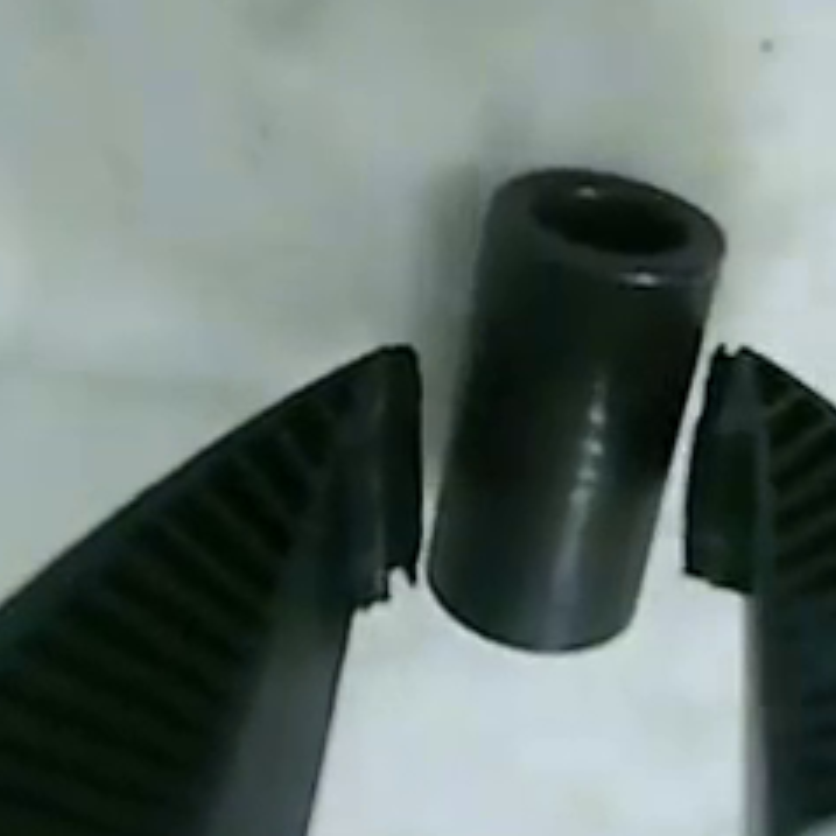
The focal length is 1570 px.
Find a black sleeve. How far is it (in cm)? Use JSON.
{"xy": [568, 418], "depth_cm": 12.1}
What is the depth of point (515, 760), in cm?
14.8
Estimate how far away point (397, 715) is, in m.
0.15
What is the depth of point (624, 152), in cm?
12.9
